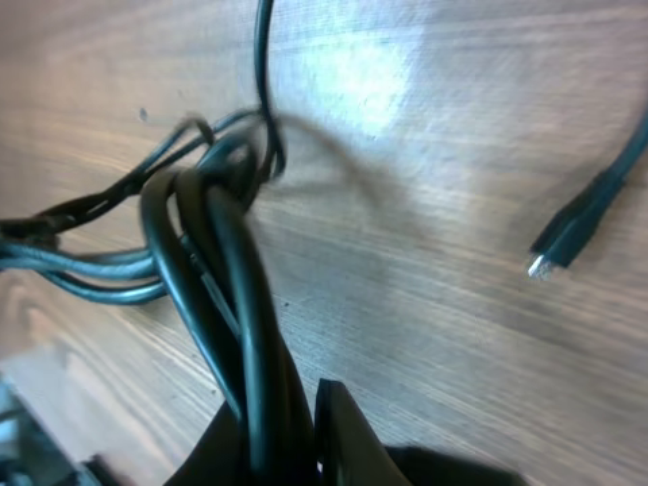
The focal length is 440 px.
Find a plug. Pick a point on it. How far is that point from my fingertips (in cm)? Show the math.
Where the fingertips would meet: at (297, 402), depth ≈ 9.5 cm
Plug: at (570, 228), depth ≈ 17.0 cm
Forward = object depth - fingertip depth = 17.0 - 9.5 = 7.5 cm
Right of the fingertips ≈ 10.7 cm
Down from the fingertips ≈ -4.0 cm
Straight-line distance = √(forward² + right² + down²) = √(7.5² + 10.7² + (-4.0)²) = 13.7 cm
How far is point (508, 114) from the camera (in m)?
0.180
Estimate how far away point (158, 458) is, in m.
0.426
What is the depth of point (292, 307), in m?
0.277
